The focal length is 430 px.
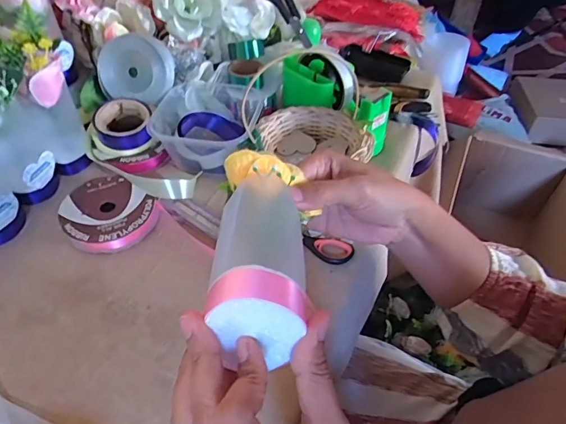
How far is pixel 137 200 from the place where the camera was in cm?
45.3

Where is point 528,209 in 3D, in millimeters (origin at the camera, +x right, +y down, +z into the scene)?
(614, -6, 1080)

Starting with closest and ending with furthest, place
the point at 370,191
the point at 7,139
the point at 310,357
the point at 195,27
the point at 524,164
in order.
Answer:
1. the point at 310,357
2. the point at 370,191
3. the point at 7,139
4. the point at 195,27
5. the point at 524,164

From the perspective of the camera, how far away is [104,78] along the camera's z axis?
1.677 feet

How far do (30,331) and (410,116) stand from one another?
50.1 cm

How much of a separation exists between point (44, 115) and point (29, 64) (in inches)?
2.59

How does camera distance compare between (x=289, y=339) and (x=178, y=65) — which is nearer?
(x=289, y=339)

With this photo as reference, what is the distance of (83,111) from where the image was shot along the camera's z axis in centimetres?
50.8

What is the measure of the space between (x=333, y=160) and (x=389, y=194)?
1.99 inches

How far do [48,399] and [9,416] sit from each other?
0.027 m

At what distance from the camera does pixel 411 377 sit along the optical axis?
48.0 centimetres

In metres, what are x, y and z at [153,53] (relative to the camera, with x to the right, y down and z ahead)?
(-0.149, -0.183, 0.499)

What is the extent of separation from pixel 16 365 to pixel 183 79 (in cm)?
36.2

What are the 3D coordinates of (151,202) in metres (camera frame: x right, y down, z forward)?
(-0.138, -0.010, 0.453)

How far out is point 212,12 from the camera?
1.763ft

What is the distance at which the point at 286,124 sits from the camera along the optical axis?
0.519 meters

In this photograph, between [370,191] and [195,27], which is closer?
[370,191]

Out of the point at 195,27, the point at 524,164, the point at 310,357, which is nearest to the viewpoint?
the point at 310,357

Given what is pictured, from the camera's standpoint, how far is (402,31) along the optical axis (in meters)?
1.050

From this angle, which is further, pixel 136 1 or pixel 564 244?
pixel 564 244

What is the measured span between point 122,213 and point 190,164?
0.324 feet

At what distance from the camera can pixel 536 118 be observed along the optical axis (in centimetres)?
143.7

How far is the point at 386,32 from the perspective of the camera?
100.6 centimetres
